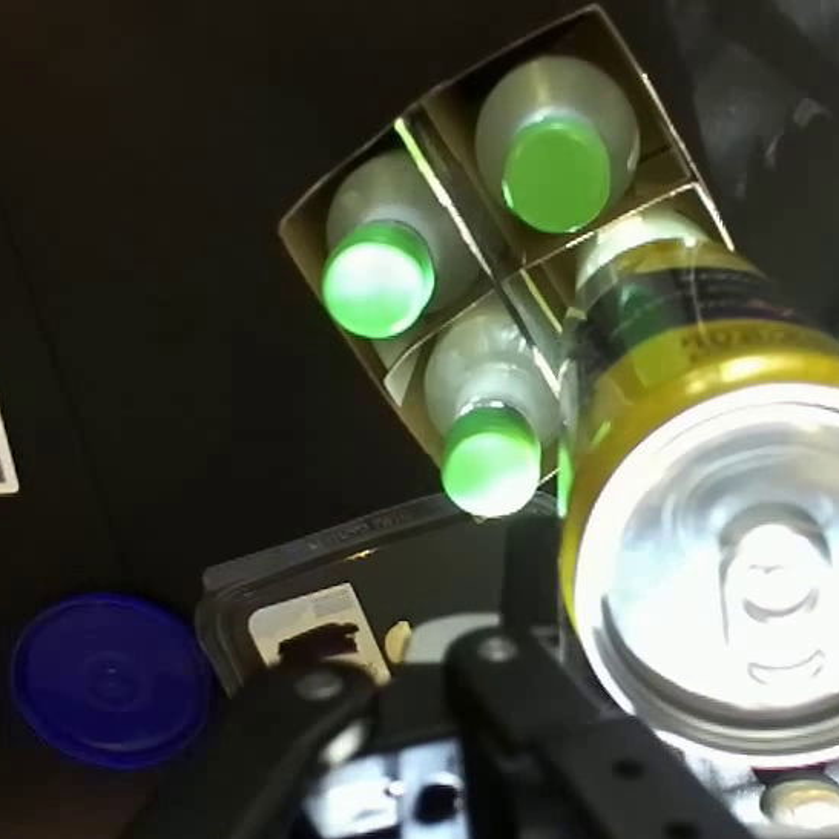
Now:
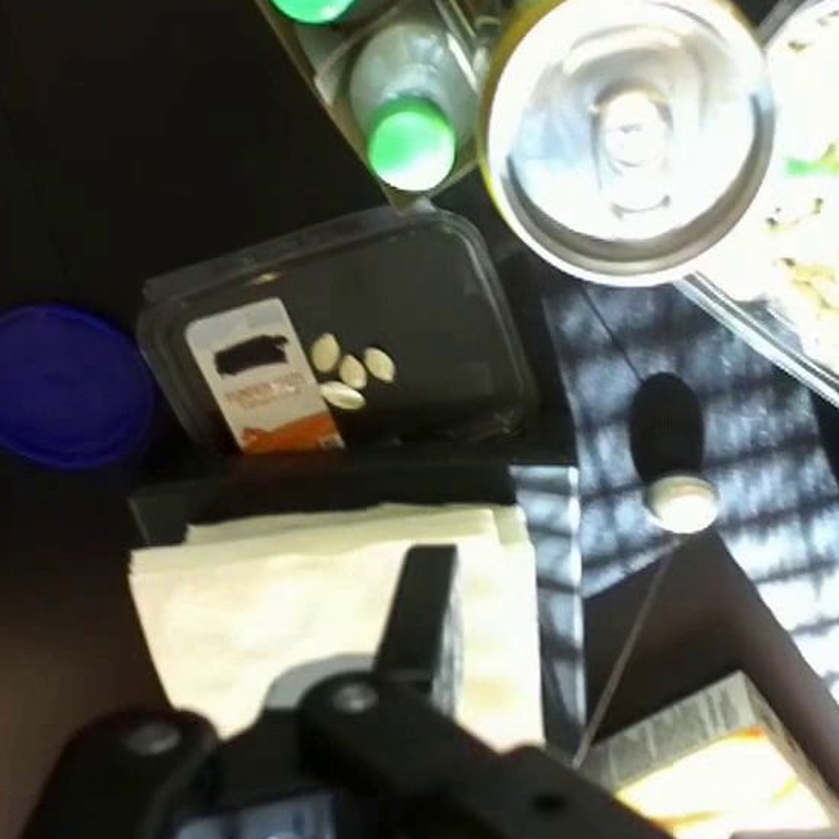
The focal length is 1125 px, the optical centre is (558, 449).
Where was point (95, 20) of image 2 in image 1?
[161, 303]
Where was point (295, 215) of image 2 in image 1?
[366, 495]
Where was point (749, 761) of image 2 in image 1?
out of view
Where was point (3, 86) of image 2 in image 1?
[64, 371]
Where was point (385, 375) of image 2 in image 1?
hidden
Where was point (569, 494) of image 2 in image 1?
hidden
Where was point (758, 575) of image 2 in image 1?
out of view
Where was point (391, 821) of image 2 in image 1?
on the gripper
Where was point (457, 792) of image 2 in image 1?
on the gripper
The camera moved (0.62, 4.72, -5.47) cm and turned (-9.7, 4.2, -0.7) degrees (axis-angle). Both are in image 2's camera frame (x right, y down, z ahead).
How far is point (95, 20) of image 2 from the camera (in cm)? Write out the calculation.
Same point in image 1: (161, 303)
Lens distortion: small
Without the rotation = (161, 303) rotated by (9.7, -4.2, 0.7) degrees = (51, 90)
Parallax in y = 90 − 20 = 70 px
Pixels from centre = 90 − 449 = -359 px
Depth = (focal length × move down − pixels from centre × move ahead) ÷ parallax = (1125 × 4.72 − (-359) × (-5.47)) ÷ 70 = (5310 − 1963.73) ÷ 70 = 3346.27 ÷ 70 = 47.8 cm
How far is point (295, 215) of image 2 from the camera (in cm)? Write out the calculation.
Same point in image 1: (366, 495)
Lens distortion: small
Without the rotation = (366, 495) rotated by (9.7, -4.2, 0.7) degrees = (278, 300)
Parallax in y = 300 − 215 = 85 px
Pixels from centre = 300 − 449 = -149 px
Depth = (focal length × move down − pixels from centre × move ahead) ÷ parallax = (1125 × 4.72 − (-149) × (-5.47)) ÷ 85 = (5310 − 815.03) ÷ 85 = 4494.97 ÷ 85 = 52.9 cm
